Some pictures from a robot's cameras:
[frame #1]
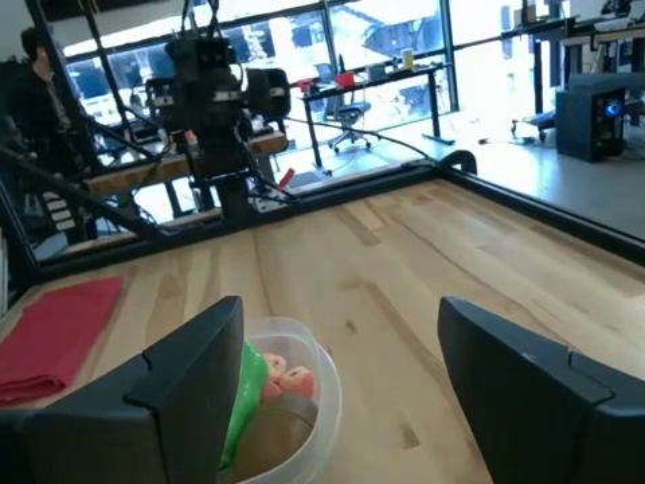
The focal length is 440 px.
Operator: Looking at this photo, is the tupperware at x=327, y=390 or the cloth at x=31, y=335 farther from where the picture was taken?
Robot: cloth
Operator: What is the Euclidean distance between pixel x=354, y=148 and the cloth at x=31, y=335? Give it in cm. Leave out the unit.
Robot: 416.3
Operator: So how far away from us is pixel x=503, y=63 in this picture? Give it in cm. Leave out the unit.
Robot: 431.4
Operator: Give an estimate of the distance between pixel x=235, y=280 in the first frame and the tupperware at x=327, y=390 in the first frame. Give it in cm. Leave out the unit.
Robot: 31.5
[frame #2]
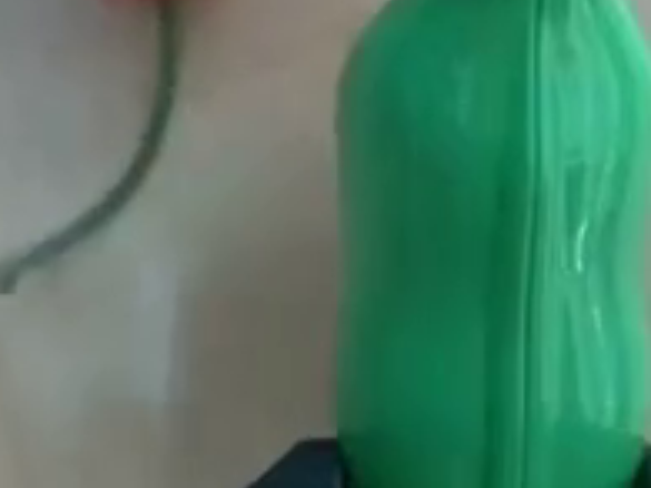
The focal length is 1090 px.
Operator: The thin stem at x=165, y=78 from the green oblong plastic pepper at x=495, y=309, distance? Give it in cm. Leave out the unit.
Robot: 5.9
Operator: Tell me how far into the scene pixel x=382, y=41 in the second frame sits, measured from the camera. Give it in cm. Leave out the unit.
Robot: 10.3
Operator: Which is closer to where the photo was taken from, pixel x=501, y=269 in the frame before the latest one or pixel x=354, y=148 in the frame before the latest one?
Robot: pixel x=501, y=269 in the frame before the latest one
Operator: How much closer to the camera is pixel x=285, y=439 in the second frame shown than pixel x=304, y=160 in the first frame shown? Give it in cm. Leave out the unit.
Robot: 422.0
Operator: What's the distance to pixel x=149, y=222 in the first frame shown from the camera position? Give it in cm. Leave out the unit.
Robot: 74.4
